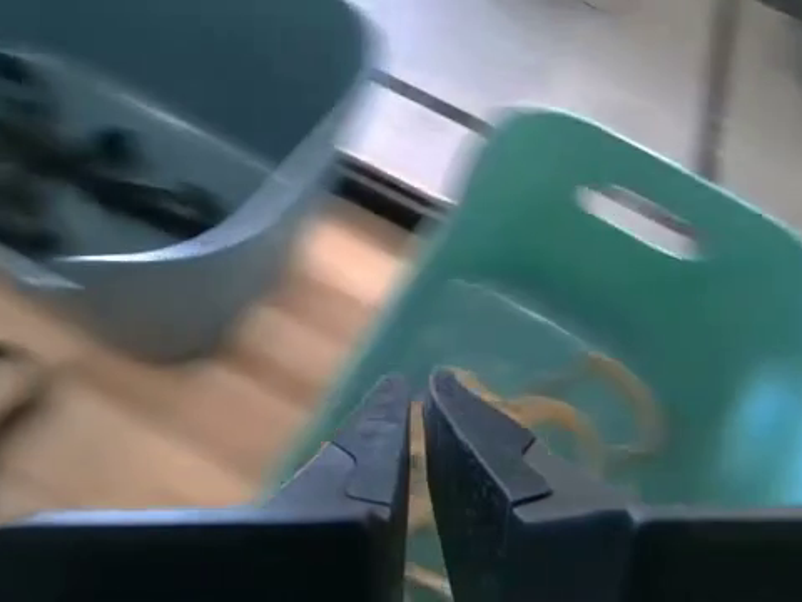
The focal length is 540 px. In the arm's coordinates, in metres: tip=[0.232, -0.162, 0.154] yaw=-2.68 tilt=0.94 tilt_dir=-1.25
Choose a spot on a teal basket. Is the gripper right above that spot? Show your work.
Teal basket: pixel (725, 316)
Going straight down, the gripper lands at: (323, 535)
Offset right in the picture ≈ 0.194 m
Offset up in the picture ≈ 0.099 m
Picture right, in the arm's axes = (cos(yaw), sin(yaw)) = (cos(-2.68), sin(-2.68)) = (-0.895, -0.445)
Picture up, in the arm's axes = (-sin(yaw), cos(yaw)) = (0.445, -0.895)
Move = offset right * picture right + offset up * picture up = 0.194 * (-0.895, -0.445) + 0.099 * (0.445, -0.895) = (-0.130, -0.175) m
Goal = tip + move = (0.232, -0.162) + (-0.130, -0.175) = (0.102, -0.337) m
Length of the move = sqrt((-0.130)^2 + (-0.175)^2) = 0.218 m
Lined up (within 0.02 m)? 0.218 >= 0.02, so no
